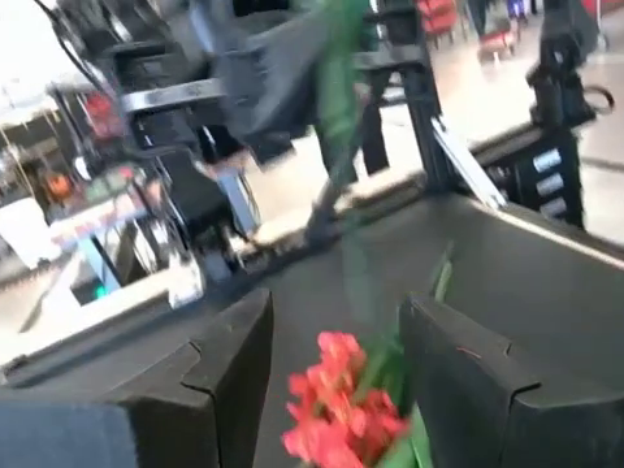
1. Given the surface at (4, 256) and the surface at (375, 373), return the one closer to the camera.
The surface at (375, 373).
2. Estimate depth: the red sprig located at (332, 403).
About 30 cm.
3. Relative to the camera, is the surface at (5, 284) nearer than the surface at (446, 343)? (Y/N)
N.
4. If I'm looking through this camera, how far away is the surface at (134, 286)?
About 71 cm.
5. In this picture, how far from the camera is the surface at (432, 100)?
About 63 cm.
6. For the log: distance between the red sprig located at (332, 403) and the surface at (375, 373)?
About 5 cm.
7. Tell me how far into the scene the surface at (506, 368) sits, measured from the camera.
About 7 cm.
